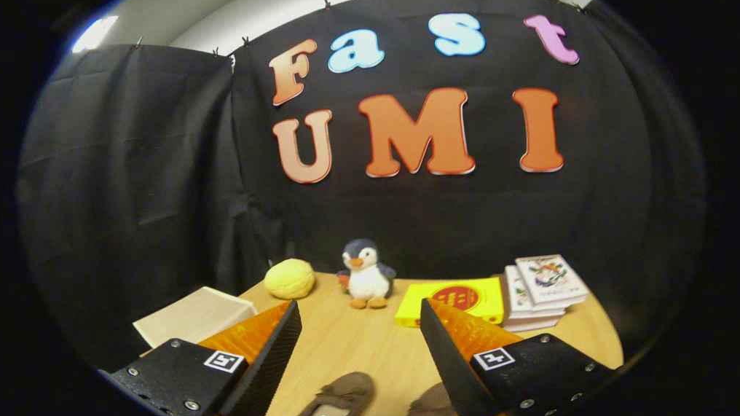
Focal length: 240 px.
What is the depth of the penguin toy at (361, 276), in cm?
70.3
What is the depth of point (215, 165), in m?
1.19
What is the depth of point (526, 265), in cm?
53.0
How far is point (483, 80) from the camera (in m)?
0.62
